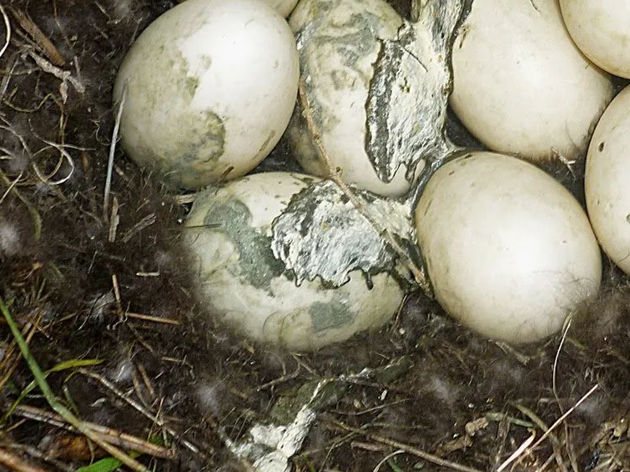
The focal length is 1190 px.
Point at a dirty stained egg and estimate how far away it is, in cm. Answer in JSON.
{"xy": [296, 259], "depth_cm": 28.9}
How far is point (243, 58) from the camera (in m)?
0.280
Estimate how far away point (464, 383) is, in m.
0.289
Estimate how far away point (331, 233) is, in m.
0.294
